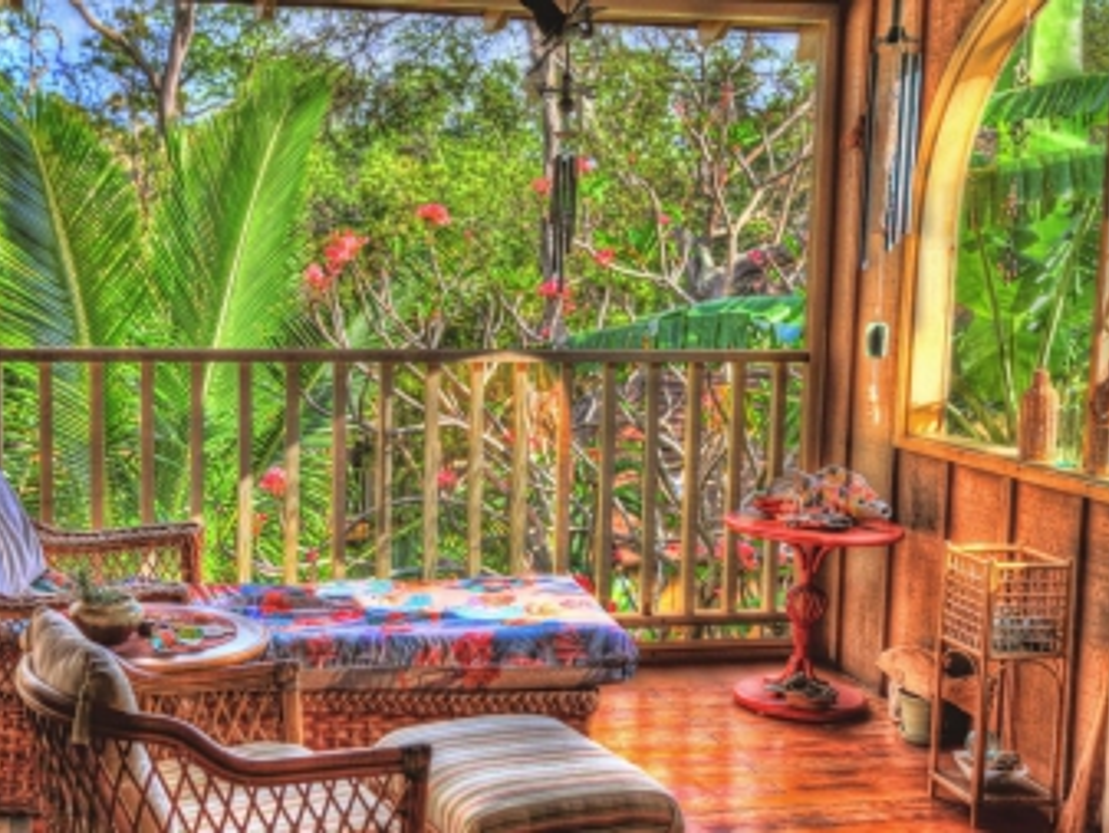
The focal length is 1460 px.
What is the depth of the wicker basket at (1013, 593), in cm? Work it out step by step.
Endpoints: (941, 600), (1070, 600)
Physical span ~ 32.4 cm
Span in the image = 1070 - 941 = 129 px
Distance from the camera = focal length * physical span / span in the image = 1460 * 32.4 / 129 = 366.7 cm
